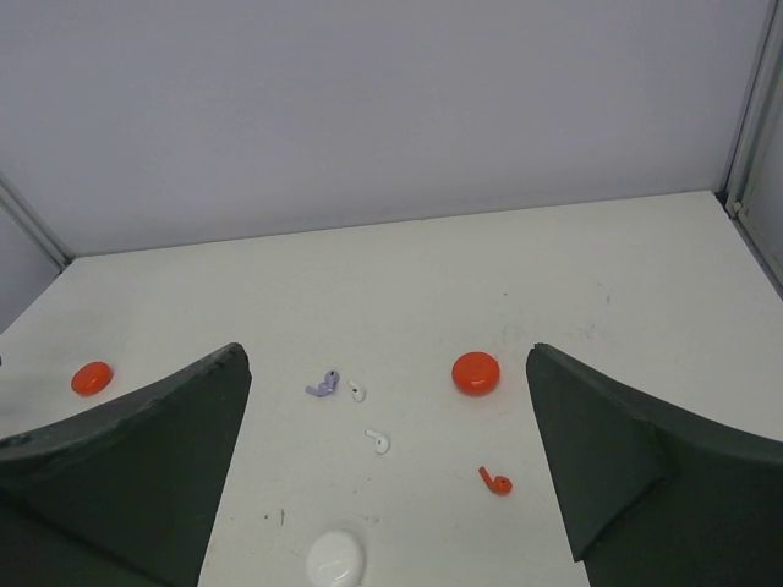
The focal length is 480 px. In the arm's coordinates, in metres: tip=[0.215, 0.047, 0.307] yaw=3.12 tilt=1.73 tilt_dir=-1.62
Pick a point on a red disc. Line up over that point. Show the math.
Red disc: at (477, 369)
Going straight down, the gripper lands: below the picture
Error right in the picture: about 0.025 m
Error up in the picture: about 0.214 m
Picture right, in the arm's axes = (cos(yaw), sin(yaw)) = (cos(3.12), sin(3.12)) = (-1.000, 0.022)
Picture up, in the arm's axes = (-sin(yaw), cos(yaw)) = (-0.022, -1.000)
Move = error right * picture right + error up * picture up = 0.025 * (-1.000, 0.022) + 0.214 * (-0.022, -1.000) = (-0.030, -0.213) m
Target = tip + move = (0.215, 0.047) + (-0.030, -0.213) = (0.185, -0.166) m
Distance to move = sqrt((-0.030)^2 + (-0.213)^2) = 0.215 m
Lined up before the move (within 0.02 m)? 0.215 >= 0.02, so no
